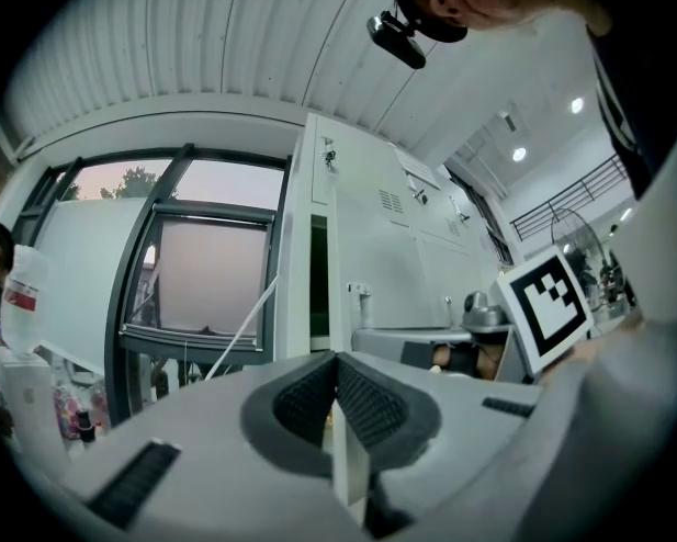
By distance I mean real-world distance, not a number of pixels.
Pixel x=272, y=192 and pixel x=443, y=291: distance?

1.336 m.

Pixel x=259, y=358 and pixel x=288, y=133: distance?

1.620 m.

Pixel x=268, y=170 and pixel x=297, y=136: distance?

0.391 m.

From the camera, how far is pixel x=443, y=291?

0.359 m.

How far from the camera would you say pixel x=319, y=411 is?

0.083 m.

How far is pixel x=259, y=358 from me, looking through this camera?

0.828 m.

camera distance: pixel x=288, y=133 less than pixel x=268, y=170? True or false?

True.

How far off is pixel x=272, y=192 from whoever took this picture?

1.204 m.

